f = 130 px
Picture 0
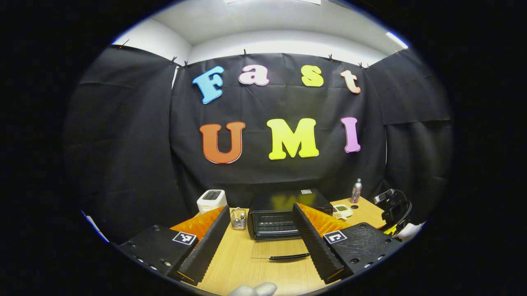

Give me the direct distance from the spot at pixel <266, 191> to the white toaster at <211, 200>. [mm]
358
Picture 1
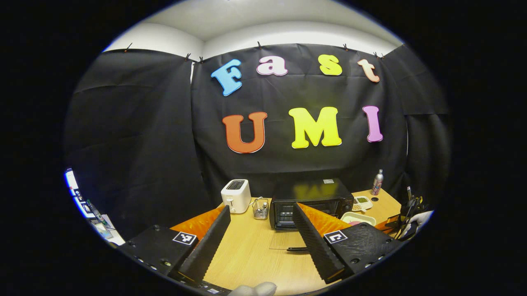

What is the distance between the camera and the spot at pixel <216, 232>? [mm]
92
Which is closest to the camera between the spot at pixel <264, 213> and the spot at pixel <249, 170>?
spot at pixel <264, 213>
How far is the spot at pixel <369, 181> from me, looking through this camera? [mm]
700
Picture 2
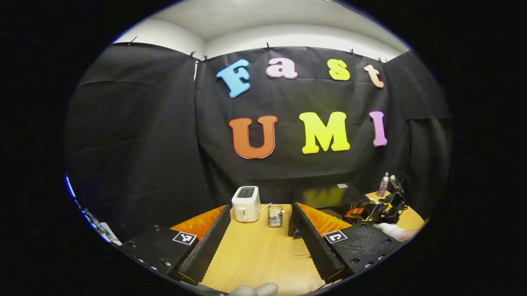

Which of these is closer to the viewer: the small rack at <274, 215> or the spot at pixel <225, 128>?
small rack at <274, 215>
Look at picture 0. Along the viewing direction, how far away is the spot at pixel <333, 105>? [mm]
830
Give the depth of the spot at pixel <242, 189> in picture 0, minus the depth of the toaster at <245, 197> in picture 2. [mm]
211
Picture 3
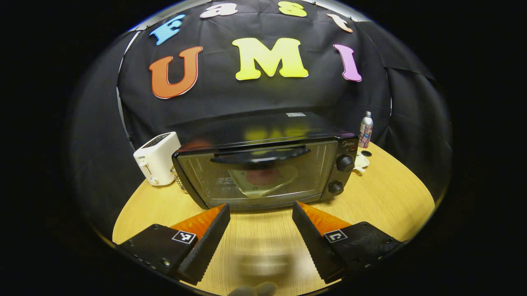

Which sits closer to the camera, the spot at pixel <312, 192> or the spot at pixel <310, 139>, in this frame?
spot at pixel <310, 139>
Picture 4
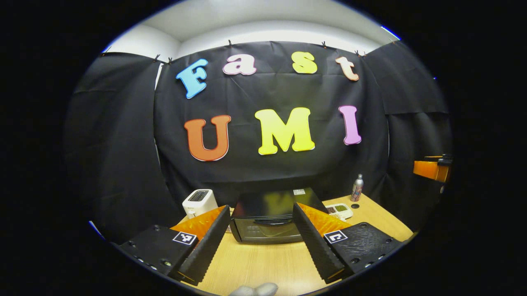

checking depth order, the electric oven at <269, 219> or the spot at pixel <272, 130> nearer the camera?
electric oven at <269, 219>
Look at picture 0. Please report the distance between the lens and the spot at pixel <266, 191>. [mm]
789
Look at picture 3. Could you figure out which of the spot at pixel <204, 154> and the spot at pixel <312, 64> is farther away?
spot at pixel <312, 64>
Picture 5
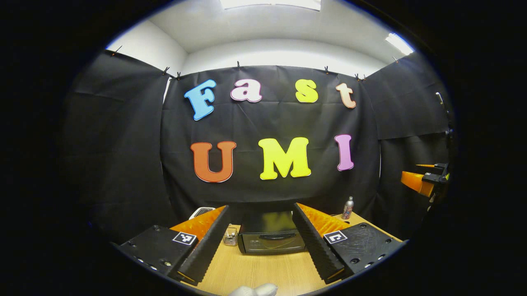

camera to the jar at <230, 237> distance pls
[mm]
510
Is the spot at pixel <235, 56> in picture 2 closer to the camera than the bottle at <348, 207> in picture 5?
no
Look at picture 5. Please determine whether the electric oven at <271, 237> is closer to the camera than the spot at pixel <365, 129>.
yes
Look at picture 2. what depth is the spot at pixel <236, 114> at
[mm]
821
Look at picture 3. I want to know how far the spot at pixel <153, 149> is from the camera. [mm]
293
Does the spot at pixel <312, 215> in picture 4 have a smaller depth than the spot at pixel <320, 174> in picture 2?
yes
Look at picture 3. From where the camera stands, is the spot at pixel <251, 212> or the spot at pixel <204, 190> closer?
spot at pixel <204, 190>
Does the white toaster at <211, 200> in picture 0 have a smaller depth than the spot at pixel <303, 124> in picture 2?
yes
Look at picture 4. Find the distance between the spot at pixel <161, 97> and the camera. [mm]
641
